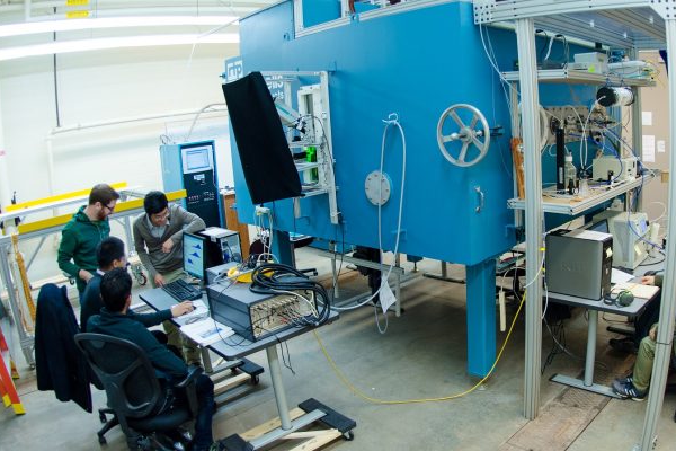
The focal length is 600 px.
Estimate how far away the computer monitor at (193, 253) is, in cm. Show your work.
Opposite edges: (193, 233), (195, 278)
Actual span ~ 29.7 cm
Apparent span = sqrt((195 - 193)**2 + (278 - 233)**2) = 45 px
Distance from the camera = focal length * actual span / apparent span = 600 * 29.7 / 45 = 396.0 cm
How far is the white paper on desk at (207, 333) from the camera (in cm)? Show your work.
Opposite edges: (179, 328), (234, 333)
Actual span ~ 29.8 cm
Apparent span = sqrt((234 - 179)**2 + (333 - 328)**2) = 55 px
Distance from the camera = focal length * actual span / apparent span = 600 * 29.8 / 55 = 325.1 cm
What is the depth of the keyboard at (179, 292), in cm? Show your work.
Opposite edges: (164, 291), (198, 287)
Actual span ~ 22.2 cm
Apparent span = sqrt((198 - 164)**2 + (291 - 287)**2) = 34 px
Distance from the camera = focal length * actual span / apparent span = 600 * 22.2 / 34 = 391.8 cm
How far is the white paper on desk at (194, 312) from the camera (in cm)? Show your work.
Opposite edges: (171, 319), (208, 309)
Actual span ~ 22.2 cm
Apparent span = sqrt((208 - 171)**2 + (319 - 309)**2) = 38 px
Distance from the camera = focal length * actual span / apparent span = 600 * 22.2 / 38 = 350.5 cm
